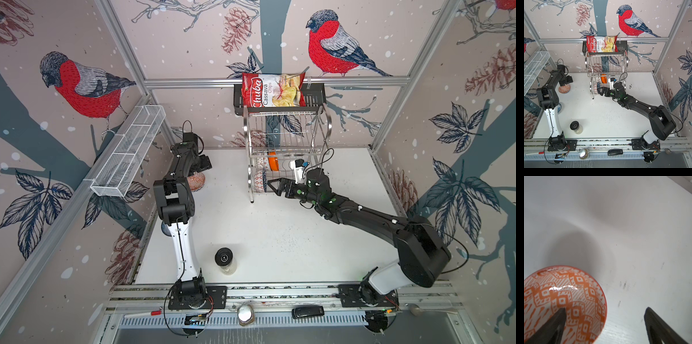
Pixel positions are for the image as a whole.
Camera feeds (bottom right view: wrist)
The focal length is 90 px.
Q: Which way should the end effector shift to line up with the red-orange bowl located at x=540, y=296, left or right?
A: left
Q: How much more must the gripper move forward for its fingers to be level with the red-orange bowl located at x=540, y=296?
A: 3cm
